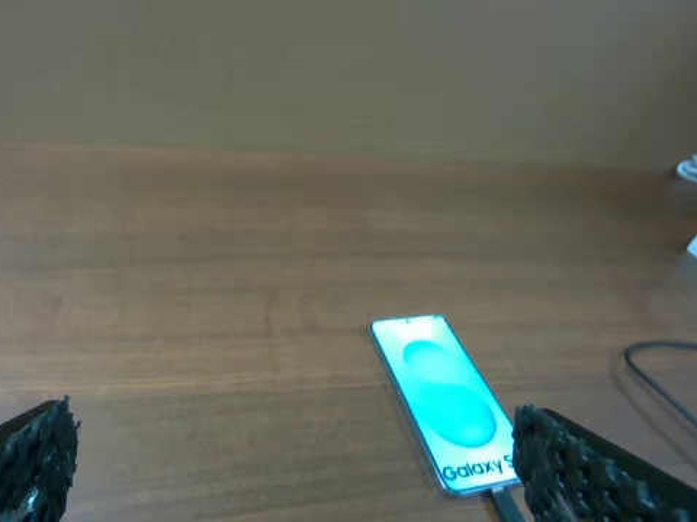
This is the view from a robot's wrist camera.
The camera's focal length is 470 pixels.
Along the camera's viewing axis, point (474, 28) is 60.3 cm out.
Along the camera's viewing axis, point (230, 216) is 49.3 cm out.
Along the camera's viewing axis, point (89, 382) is 30.2 cm out.
